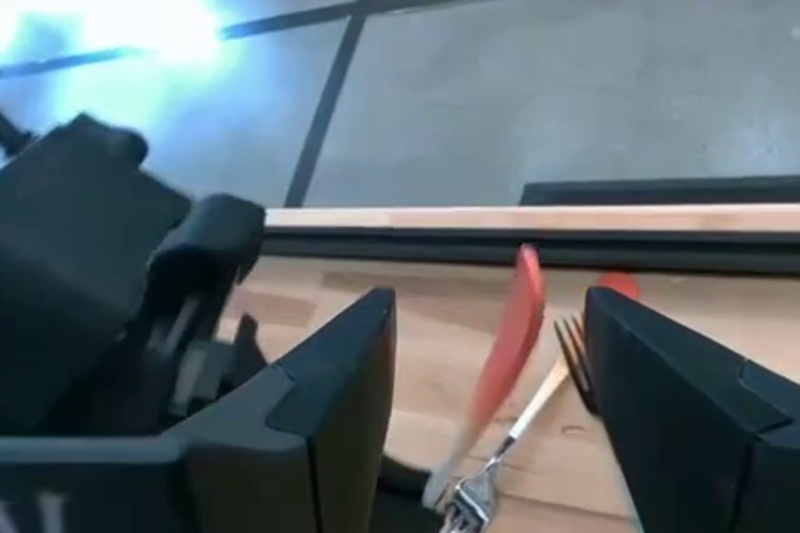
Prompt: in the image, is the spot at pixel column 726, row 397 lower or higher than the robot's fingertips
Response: lower

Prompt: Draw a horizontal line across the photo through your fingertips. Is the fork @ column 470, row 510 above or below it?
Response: below

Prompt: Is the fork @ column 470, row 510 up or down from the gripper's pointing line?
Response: down

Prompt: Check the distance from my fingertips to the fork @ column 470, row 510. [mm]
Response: 258

